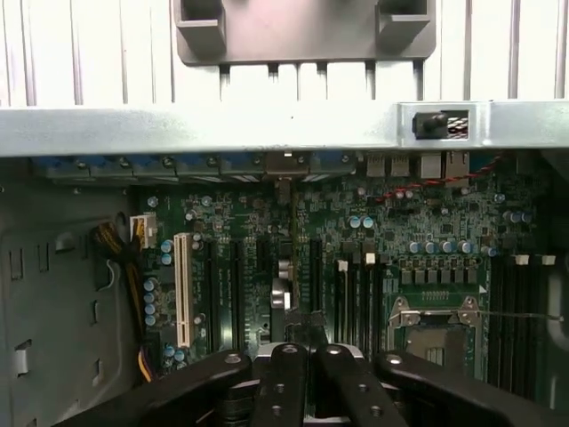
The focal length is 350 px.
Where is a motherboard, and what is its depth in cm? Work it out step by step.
Location: (376, 255)
Edge pixels: (144, 265), (492, 265)
Size in pixels = 492 - 144 = 348 px
Physical size ≈ 27.6 cm
Distance = focal length * physical size / size in pixels = 350 * 27.6 / 348 = 27.8 cm
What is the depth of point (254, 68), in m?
0.287
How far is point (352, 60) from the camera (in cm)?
28.5
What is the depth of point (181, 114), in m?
0.120
